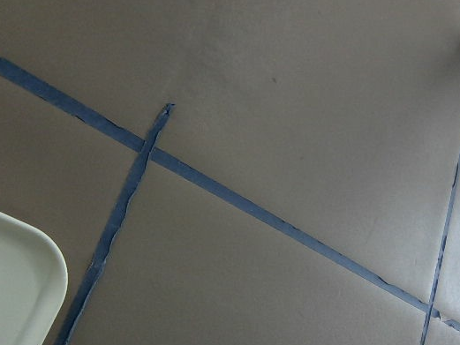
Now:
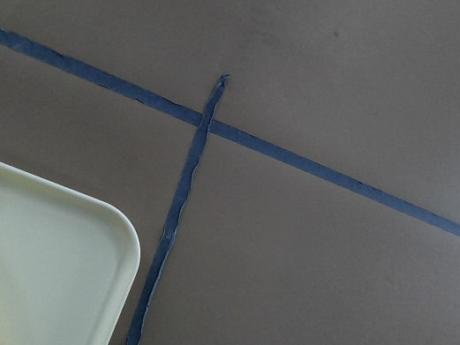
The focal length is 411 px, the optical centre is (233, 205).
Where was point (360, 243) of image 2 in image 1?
[279, 278]
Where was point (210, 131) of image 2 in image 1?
[151, 158]
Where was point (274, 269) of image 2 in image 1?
[199, 302]
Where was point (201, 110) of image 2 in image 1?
[144, 136]
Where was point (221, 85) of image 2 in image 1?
[166, 113]
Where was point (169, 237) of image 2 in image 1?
[97, 267]
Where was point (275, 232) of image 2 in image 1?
[204, 265]
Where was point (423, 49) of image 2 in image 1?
[343, 105]
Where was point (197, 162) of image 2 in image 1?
[134, 189]
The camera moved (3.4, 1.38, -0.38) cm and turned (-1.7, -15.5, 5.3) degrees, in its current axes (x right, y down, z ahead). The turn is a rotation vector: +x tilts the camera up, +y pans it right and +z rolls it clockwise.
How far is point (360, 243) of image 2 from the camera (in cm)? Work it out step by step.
Match in image 1: (279, 278)
Lens distortion: small
Corrected for the turn = (279, 278) rotated by (1.7, 15.5, -5.3) degrees = (404, 260)
Parallax in x = 404 - 360 = 44 px
Pixels from centre = 404 - 233 = 171 px
Depth = (focal length * move right - pixels from centre * move ahead) / parallax = (411 * 3.4 - 171 * (-0.38)) / 44 = (1397.4 - (-64.98)) / 44 = 1462.38 / 44 = 33.2 cm
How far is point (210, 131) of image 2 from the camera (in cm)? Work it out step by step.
Match in image 1: (151, 158)
Lens distortion: small
Corrected for the turn = (151, 158) rotated by (1.7, 15.5, -5.3) degrees = (259, 149)
Parallax in x = 259 - 210 = 49 px
Pixels from centre = 259 - 233 = 26 px
Depth = (focal length * move right - pixels from centre * move ahead) / parallax = (411 * 3.4 - 26 * (-0.38)) / 49 = (1397.4 - (-9.88)) / 49 = 1407.28 / 49 = 28.7 cm
